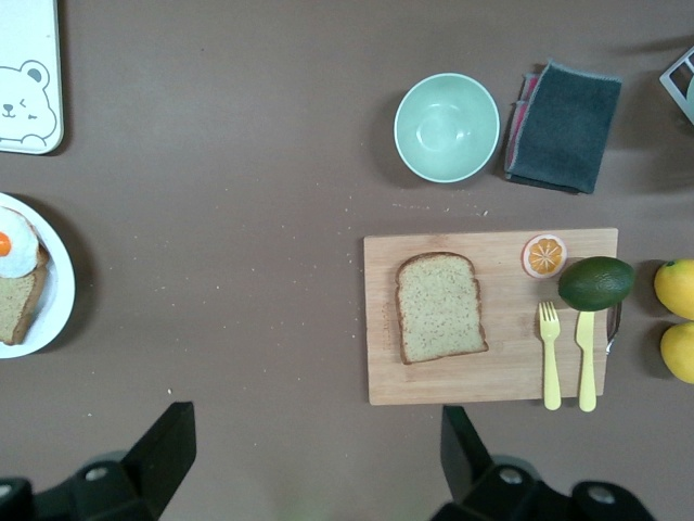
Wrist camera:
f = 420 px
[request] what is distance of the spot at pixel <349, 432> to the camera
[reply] ~61.2 cm
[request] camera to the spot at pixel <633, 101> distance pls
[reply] ~51.8 cm
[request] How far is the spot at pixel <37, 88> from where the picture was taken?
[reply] ~51.7 cm
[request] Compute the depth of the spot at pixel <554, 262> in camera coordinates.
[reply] ~54.1 cm
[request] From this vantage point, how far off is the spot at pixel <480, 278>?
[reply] ~55.2 cm
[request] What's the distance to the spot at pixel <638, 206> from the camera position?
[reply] ~54.3 cm
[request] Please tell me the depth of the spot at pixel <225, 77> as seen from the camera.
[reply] ~51.7 cm
